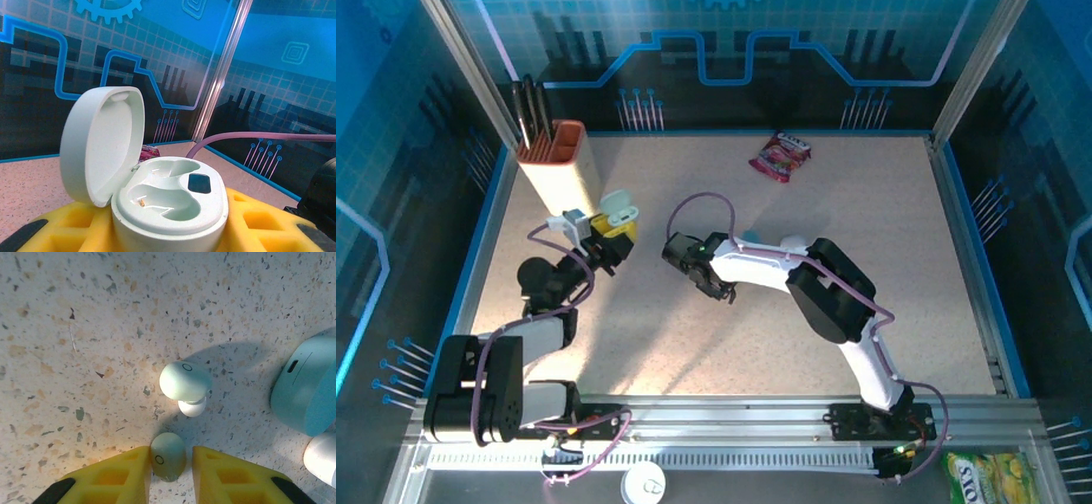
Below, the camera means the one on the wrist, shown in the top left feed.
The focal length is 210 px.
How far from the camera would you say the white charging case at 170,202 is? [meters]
0.070 meters.
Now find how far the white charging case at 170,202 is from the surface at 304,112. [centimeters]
82.6 centimeters.
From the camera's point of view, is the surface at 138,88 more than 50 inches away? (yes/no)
No.
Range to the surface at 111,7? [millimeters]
509 millimeters.
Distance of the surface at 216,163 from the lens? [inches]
30.8 inches.
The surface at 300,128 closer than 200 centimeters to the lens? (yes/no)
Yes.
